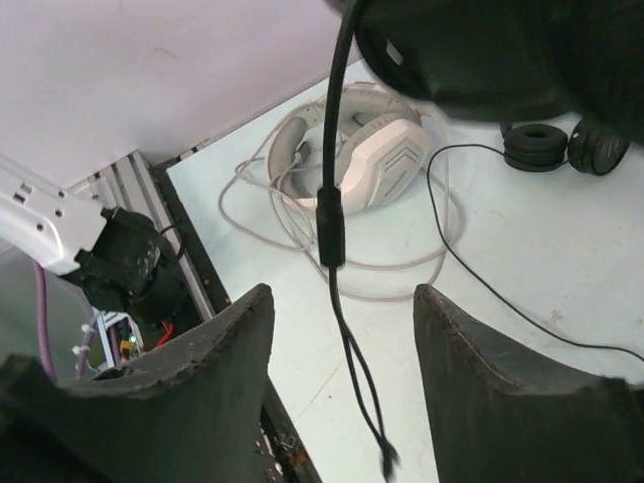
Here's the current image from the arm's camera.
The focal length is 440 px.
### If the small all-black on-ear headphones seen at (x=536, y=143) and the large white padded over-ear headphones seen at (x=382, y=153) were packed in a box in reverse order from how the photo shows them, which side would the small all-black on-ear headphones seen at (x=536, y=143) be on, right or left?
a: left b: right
a

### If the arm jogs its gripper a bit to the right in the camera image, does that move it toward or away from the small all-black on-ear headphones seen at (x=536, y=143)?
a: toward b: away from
a

